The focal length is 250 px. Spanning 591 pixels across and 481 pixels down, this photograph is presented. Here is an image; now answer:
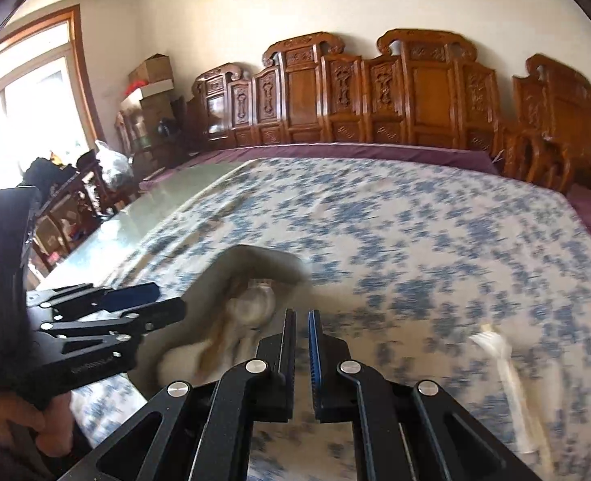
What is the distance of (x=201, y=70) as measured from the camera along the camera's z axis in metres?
1.511

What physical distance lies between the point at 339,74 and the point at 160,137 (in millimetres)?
1372

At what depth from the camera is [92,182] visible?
1296 millimetres

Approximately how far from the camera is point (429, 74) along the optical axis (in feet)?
2.920

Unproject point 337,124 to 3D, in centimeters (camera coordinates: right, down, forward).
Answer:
(22.5, -62.9, 124.0)

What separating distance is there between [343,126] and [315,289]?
1172 millimetres

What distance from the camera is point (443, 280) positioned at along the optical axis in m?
0.267

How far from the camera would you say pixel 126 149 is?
5.170 feet

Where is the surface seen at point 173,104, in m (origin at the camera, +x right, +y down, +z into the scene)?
(-1.038, -1.180, 1.725)

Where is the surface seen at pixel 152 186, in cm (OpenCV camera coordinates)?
(-91.0, -35.3, 138.0)

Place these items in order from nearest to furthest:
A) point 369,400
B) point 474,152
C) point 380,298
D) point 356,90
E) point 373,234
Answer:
point 369,400, point 380,298, point 373,234, point 474,152, point 356,90

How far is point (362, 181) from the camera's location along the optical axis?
53.0 cm

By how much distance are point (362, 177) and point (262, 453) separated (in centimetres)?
54.0

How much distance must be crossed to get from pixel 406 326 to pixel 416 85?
121.7 cm

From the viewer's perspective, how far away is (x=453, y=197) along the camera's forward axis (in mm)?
422

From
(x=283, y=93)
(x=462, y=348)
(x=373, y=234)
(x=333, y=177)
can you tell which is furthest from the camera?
(x=283, y=93)

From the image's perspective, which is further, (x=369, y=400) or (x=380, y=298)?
(x=380, y=298)

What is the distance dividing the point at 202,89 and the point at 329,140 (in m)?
1.121

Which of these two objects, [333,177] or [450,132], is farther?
[450,132]

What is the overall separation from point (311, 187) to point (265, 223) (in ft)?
0.513

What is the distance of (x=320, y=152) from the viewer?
115.3cm

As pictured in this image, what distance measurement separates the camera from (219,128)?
165.0cm

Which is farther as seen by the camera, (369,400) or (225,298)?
(225,298)
